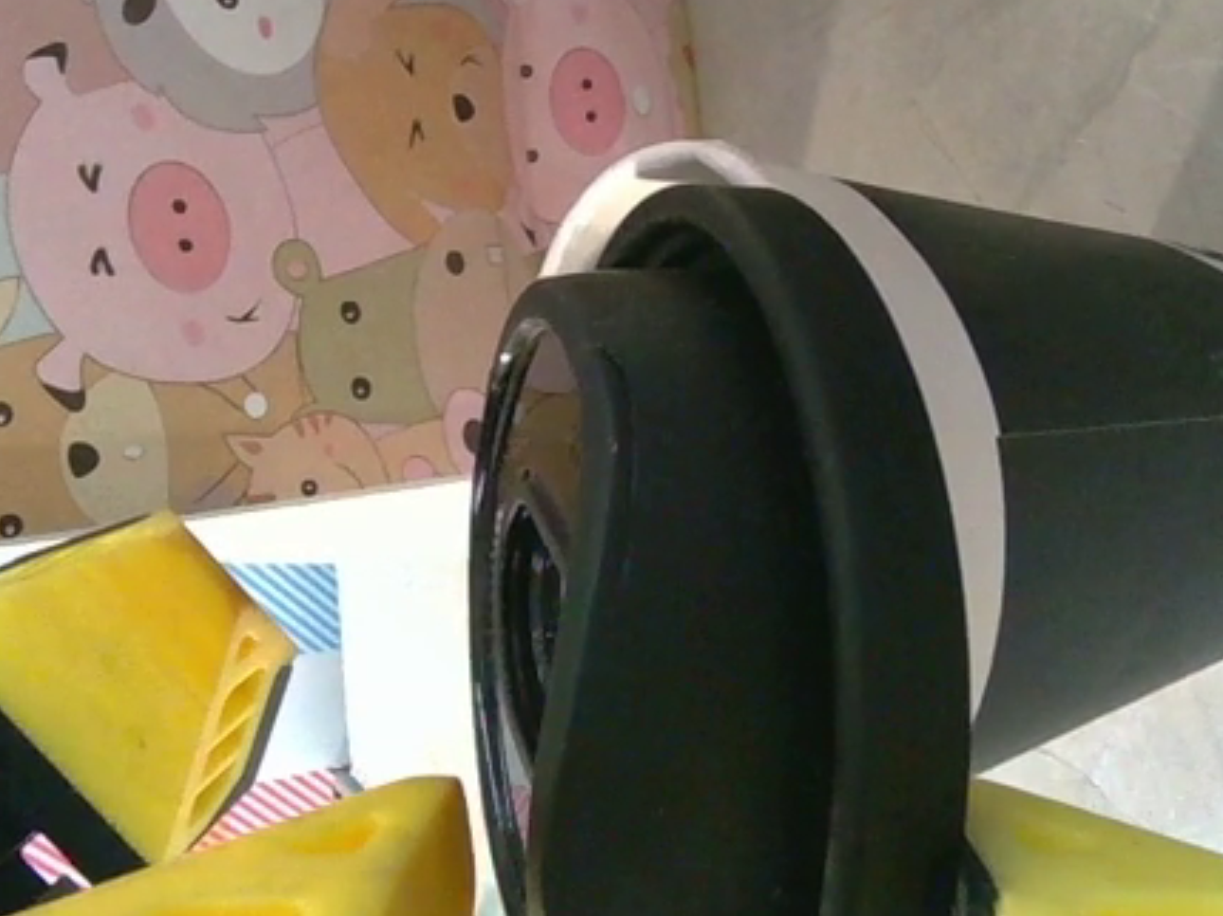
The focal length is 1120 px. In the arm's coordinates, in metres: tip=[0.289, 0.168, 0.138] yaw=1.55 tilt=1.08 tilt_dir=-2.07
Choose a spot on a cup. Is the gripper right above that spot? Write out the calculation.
Cup: pixel (1113, 456)
Where the gripper would land: (690, 835)
Offset right in the image ≈ -0.002 m
Offset up in the image ≈ 0.029 m
Image right, in the arm's axes = (cos(yaw), sin(yaw)) = (cos(1.55), sin(1.55)) = (0.021, 1.000)
Image up, in the arm's axes = (-sin(yaw), cos(yaw)) = (-1.000, 0.021)
Move = offset right · image right + offset up · image up = -0.002 · (0.021, 1.000) + 0.029 · (-1.000, 0.021) = (-0.029, -0.001) m
Goal = tip + move = (0.289, 0.168) + (-0.029, -0.001) = (0.260, 0.167) m
Length of the move = √((-0.029)² + (-0.001)²) = 0.029 m
Lined up (within 0.02 m)? 0.029 ≥ 0.02, so no
